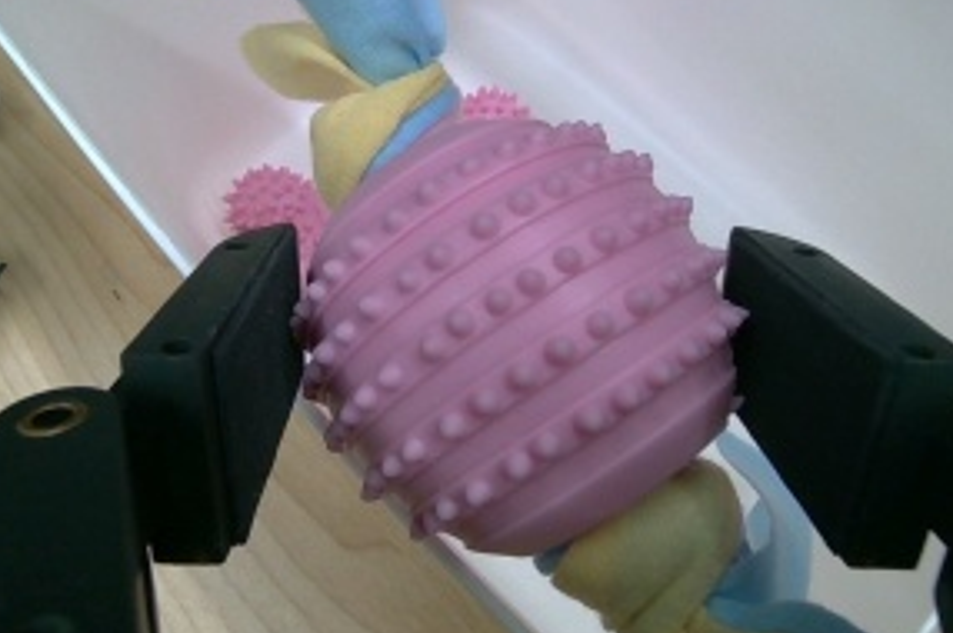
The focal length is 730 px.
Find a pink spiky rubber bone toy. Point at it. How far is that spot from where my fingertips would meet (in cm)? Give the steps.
Where the fingertips would meet: pixel (509, 295), depth ≈ 11.2 cm
Pink spiky rubber bone toy: pixel (514, 324), depth ≈ 8.0 cm
Forward = object depth - fingertip depth = 8.0 - 11.2 = -3.2 cm
Right of the fingertips ≈ -0.2 cm
Down from the fingertips ≈ 0.1 cm
Straight-line distance = √(forward² + right² + down²) = √((-3.2)² + (-0.2)² + 0.1²) = 3.2 cm
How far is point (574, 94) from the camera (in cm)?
29.6
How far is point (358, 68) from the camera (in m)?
0.100
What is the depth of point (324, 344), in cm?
8.9
